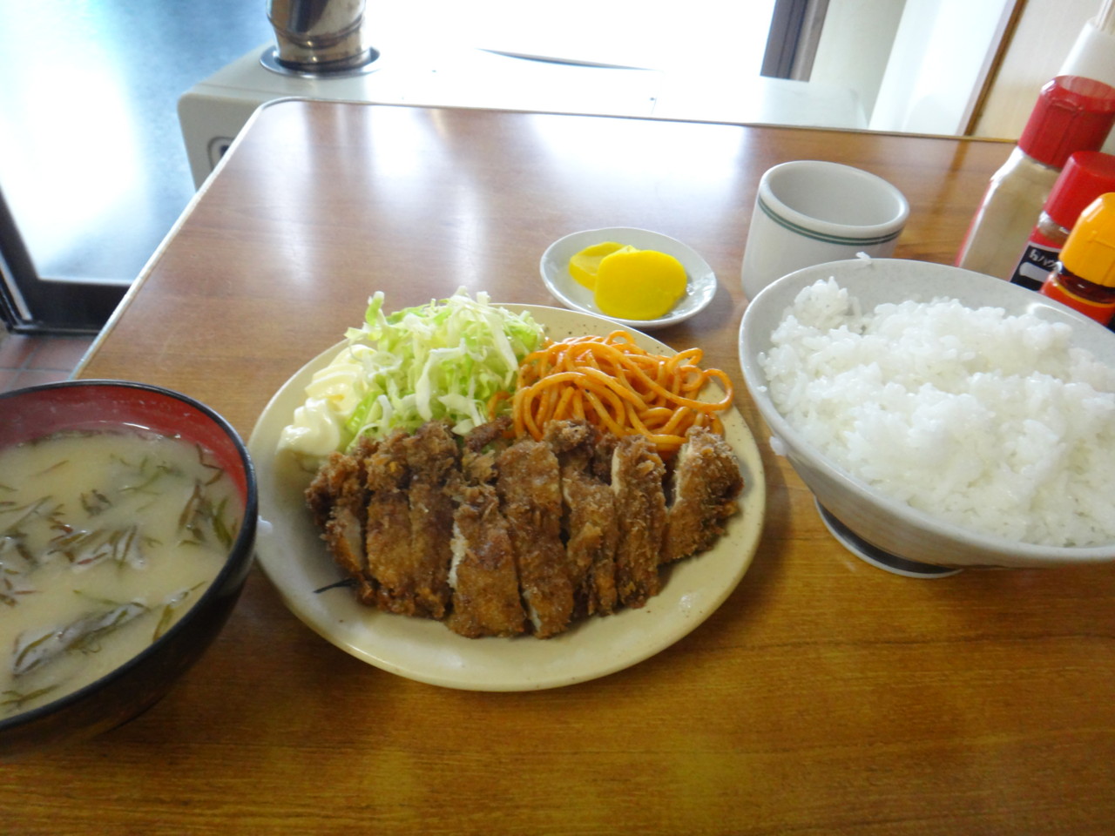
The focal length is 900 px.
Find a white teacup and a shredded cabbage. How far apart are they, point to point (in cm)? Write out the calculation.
White teacup: pixel (819, 219), depth ≈ 56.3 cm
Shredded cabbage: pixel (413, 373), depth ≈ 47.3 cm
Difference in the image plane ≈ 26.1 cm
Depth difference = 56.3 - 47.3 = 9.0 cm
Total distance = sqrt(difference in the image plane^2 + depth difference^2) = sqrt(26.1^2 + 9.0^2) = 27.6 cm
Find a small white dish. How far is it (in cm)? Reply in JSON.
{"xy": [639, 242], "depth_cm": 60.3}
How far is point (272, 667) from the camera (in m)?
0.364
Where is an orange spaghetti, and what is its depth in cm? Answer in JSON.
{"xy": [617, 390], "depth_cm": 45.1}
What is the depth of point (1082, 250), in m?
0.427
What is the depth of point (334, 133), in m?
0.742
